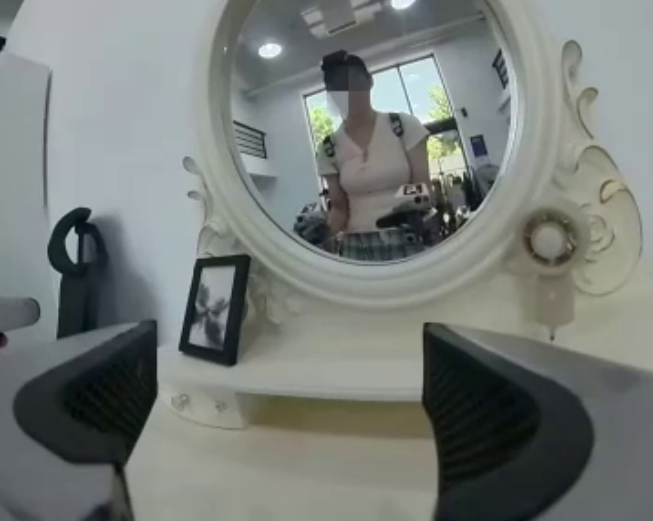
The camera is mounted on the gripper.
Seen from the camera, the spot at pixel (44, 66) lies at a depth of 62 centimetres.
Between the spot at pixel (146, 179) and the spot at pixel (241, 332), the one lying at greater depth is the spot at pixel (146, 179).
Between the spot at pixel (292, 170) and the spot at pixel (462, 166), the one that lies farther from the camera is the spot at pixel (292, 170).
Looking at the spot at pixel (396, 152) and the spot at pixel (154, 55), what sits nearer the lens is the spot at pixel (396, 152).
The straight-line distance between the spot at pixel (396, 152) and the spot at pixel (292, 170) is 16 centimetres.
